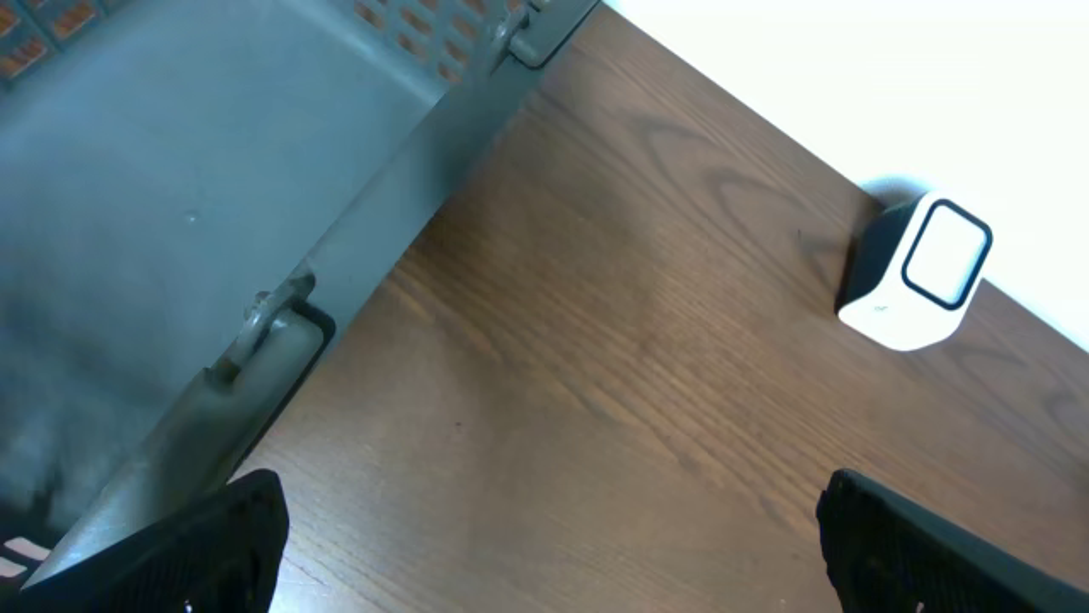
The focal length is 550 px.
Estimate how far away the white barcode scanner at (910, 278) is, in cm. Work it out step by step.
Physical size: about 13.7 cm
Opposite edges: (882, 342), (948, 198)
Size in pixels = sqrt((948 - 882)^2 + (342 - 198)^2) = 158 px
Distance = focal length * physical size / size in pixels = 550 * 13.7 / 158 = 47.7 cm
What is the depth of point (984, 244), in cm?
47.8
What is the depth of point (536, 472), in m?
0.402
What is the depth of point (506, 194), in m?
0.449
